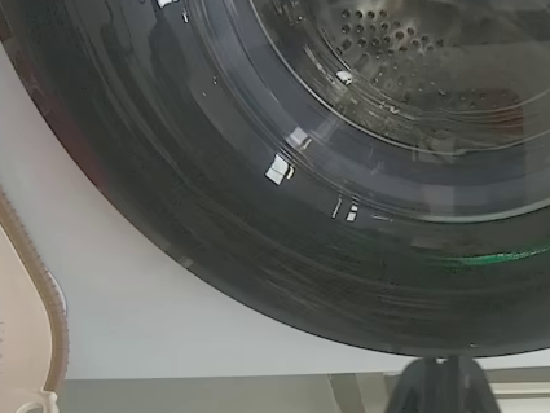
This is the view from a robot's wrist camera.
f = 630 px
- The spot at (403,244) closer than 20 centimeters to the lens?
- Nope
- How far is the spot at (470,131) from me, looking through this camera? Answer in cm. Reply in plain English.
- Depth: 43.2 centimeters.
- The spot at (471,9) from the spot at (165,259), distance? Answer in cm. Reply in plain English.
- It comes to 27.8 centimeters.
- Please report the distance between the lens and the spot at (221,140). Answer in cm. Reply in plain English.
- Roughly 44.6 centimeters.
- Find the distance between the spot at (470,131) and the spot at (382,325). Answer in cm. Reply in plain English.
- Looks like 15.0 centimeters.
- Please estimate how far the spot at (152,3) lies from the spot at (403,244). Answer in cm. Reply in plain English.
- I'd say 21.7 centimeters.
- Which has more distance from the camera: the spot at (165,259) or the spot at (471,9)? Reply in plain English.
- My answer is the spot at (165,259).
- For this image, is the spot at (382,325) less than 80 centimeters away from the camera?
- Yep
